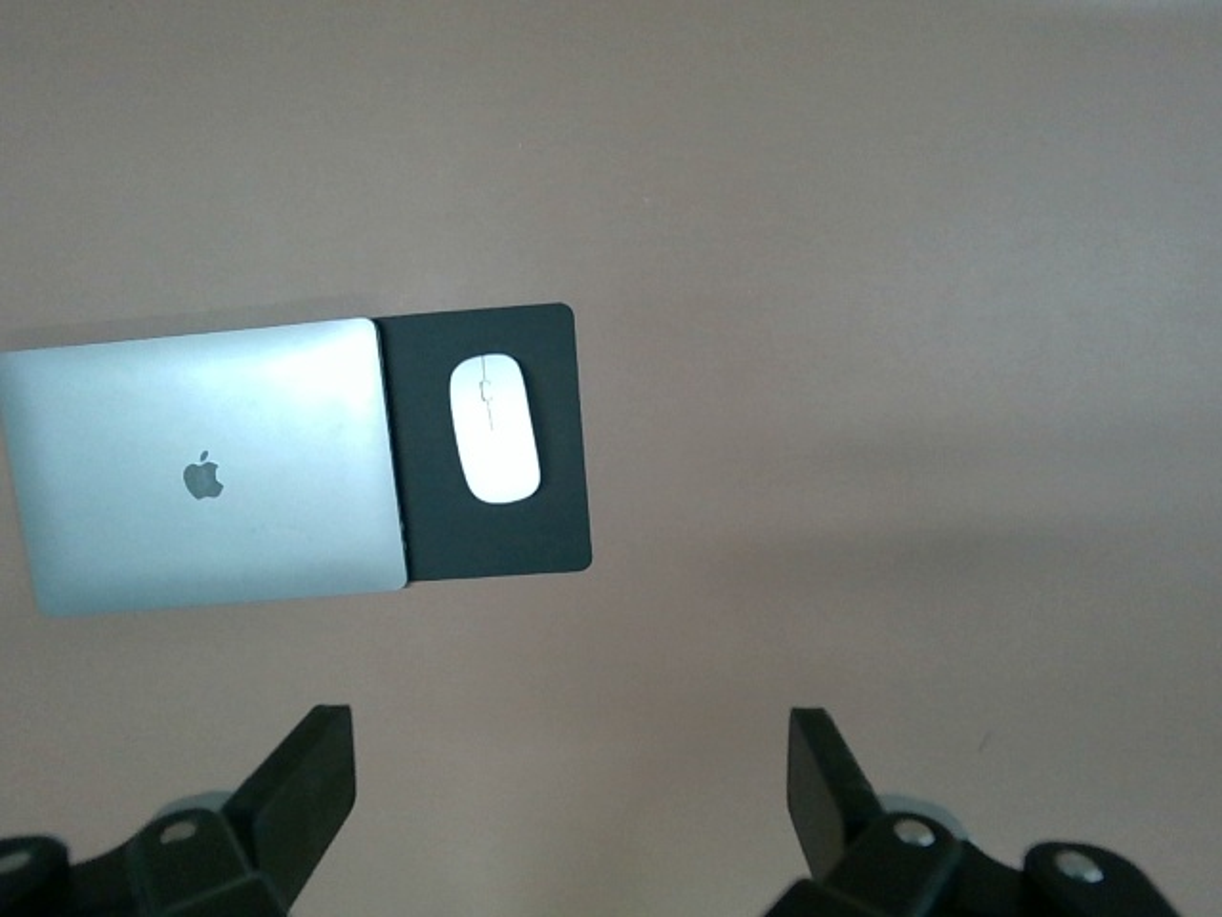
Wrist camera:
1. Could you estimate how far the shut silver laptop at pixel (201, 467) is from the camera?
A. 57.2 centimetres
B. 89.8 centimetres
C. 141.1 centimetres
A. 57.2 centimetres
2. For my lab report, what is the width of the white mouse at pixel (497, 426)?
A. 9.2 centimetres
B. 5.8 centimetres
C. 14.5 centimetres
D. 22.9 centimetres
B. 5.8 centimetres
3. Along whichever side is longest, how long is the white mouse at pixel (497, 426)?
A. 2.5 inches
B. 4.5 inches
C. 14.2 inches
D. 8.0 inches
B. 4.5 inches
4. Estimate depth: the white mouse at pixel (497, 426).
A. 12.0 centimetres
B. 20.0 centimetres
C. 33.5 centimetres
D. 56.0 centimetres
D. 56.0 centimetres
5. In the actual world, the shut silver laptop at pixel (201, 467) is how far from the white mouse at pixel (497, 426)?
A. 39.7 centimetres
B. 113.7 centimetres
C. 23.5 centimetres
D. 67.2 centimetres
C. 23.5 centimetres
